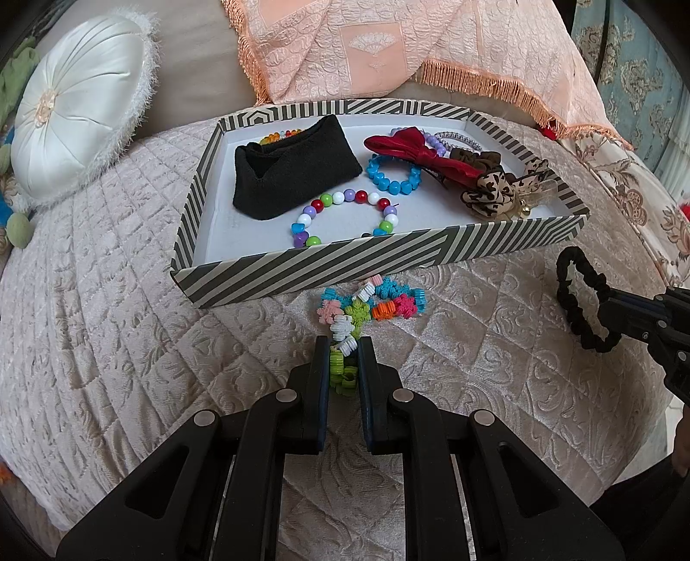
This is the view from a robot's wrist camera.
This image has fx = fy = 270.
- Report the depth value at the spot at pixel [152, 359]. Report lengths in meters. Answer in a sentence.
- Relative to the camera, the spot at pixel [152, 359] sits at a depth of 0.119 m.
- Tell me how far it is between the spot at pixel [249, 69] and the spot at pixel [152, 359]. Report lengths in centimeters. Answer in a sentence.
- The spot at pixel [249, 69] and the spot at pixel [152, 359] are 42.9 cm apart.
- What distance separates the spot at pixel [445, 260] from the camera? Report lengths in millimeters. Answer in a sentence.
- The camera is separated from the spot at pixel [445, 260] by 158 mm.
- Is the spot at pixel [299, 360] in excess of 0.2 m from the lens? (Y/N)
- N
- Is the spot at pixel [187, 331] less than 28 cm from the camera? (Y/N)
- Y
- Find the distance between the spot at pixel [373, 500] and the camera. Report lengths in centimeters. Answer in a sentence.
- The spot at pixel [373, 500] appears at a camera distance of 8.7 cm.
